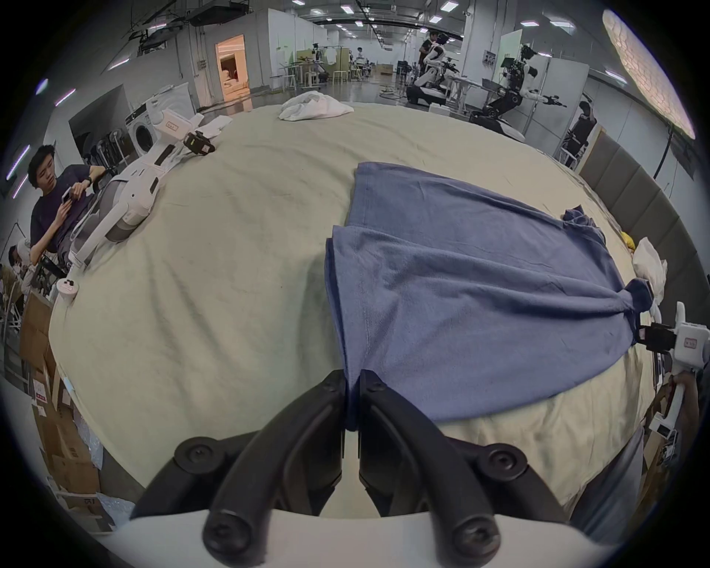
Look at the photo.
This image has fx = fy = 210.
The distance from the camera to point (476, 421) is 138 millimeters.
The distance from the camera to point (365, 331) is 154 millimeters.
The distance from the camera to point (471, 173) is 328 millimeters.
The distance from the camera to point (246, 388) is 137 millimeters.
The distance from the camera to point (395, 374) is 151 millimeters.
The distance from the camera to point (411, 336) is 165 millimeters.
